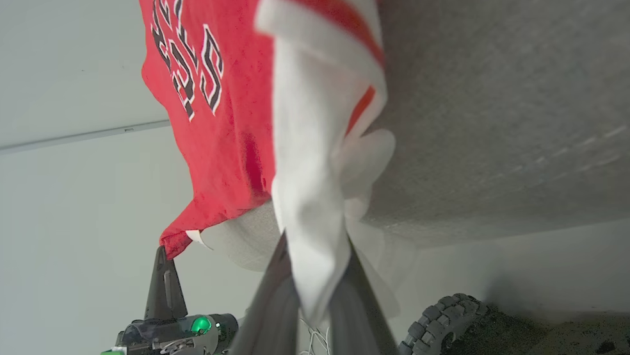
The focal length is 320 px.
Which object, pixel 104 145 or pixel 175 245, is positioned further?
pixel 104 145

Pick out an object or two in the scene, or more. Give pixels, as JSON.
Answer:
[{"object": "bunched white sleeve cloth", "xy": [310, 150]}]

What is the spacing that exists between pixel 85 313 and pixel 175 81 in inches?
40.20

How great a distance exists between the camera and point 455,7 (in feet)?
0.239

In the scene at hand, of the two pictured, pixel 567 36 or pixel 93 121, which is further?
pixel 93 121

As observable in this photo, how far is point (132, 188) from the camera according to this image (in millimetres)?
1075

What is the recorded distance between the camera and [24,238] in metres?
0.891

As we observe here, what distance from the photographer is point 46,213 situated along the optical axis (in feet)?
3.067

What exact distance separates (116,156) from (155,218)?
0.259m

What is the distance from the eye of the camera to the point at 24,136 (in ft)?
3.030

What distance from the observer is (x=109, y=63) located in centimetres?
84.3

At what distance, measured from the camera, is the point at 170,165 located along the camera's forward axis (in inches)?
45.68

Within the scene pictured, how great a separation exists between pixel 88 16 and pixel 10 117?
1.337 ft

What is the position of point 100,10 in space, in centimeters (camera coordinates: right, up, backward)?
(-49.3, 38.5, -70.7)

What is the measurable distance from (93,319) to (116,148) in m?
0.561

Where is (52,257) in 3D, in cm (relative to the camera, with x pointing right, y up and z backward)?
(-80.0, -24.3, -91.2)

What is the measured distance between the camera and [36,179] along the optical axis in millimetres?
946
